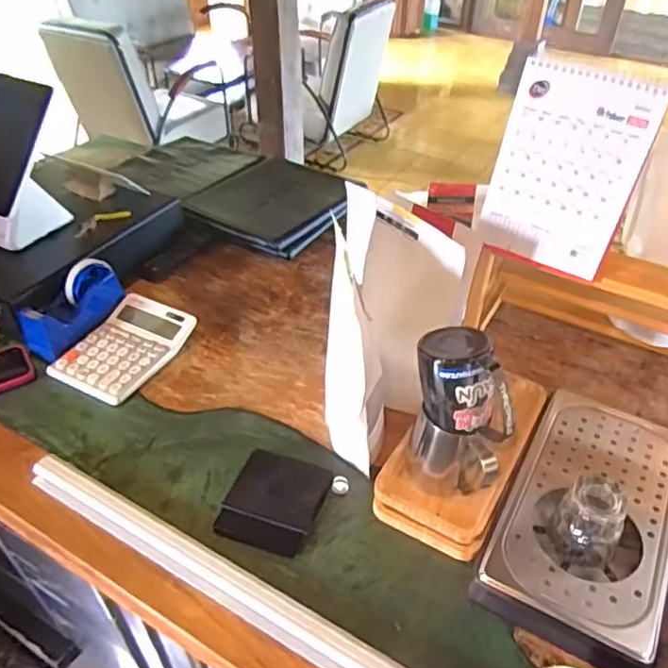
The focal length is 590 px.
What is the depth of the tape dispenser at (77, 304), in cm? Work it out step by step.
Edge pixels: (24, 346), (114, 270)
True span: about 17.9 cm
Span in the image = sqrt((114 - 24)^2 + (346 - 270)^2) = 118 px
Depth = focal length * true span / span in the image = 590 * 17.9 / 118 = 89.5 cm
